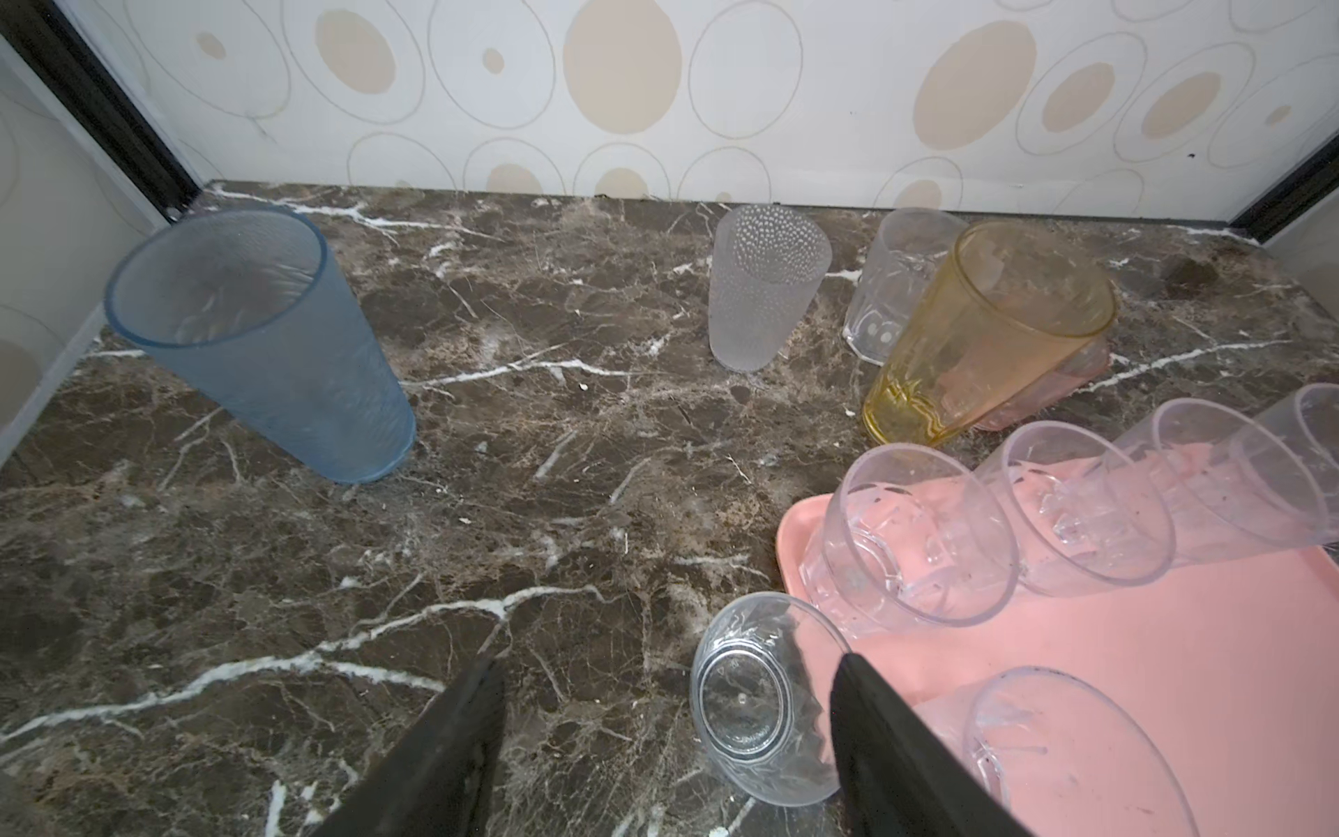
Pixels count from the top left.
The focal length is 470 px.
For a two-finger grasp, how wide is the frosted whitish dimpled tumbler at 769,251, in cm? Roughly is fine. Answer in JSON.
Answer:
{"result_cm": 7}
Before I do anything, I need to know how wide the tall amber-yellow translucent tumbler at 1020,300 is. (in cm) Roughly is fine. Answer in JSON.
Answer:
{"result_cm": 8}
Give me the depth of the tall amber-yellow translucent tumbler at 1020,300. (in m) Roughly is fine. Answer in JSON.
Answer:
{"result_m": 0.28}
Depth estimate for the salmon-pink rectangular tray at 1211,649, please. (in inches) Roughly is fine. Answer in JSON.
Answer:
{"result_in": 12}
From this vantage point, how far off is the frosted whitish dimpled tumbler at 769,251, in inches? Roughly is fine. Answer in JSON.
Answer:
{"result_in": 13}
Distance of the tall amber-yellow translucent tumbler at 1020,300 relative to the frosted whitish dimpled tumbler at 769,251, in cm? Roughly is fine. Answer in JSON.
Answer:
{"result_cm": 15}
